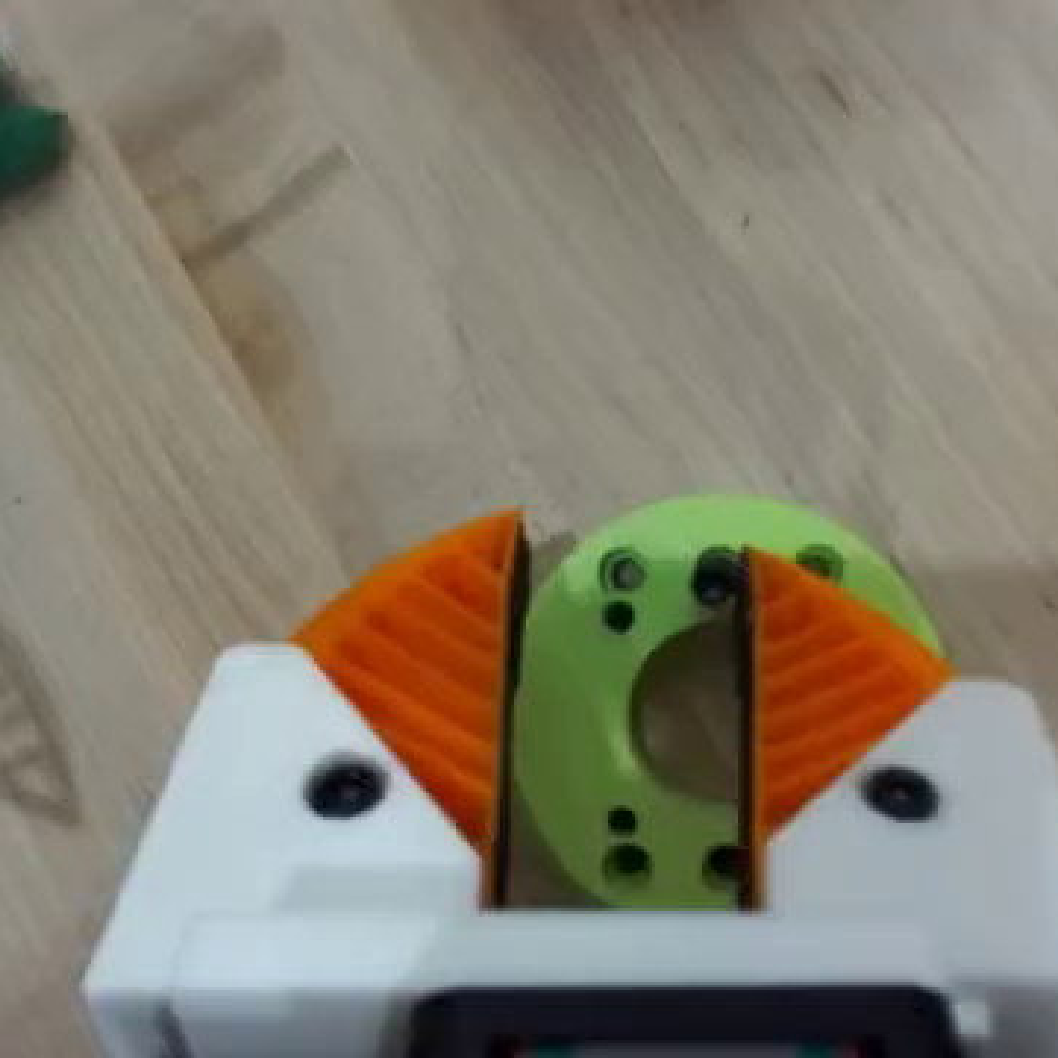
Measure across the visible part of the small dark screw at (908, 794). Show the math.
Physical span ≈ 1.0 cm
Opposite edges: (862, 794), (938, 794)
Apparent span = 938 - 862 = 76 px
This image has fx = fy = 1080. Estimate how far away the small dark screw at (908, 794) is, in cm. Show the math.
Depth = focal length · physical span / apparent span = 1080 · 1.0 / 76 = 14.2 cm
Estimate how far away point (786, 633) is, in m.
0.172
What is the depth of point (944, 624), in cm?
22.9
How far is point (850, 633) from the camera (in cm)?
17.0
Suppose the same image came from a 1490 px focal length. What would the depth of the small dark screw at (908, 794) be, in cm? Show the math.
Depth = focal length · physical span / apparent span = 1490 · 1.0 / 76 = 19.6 cm
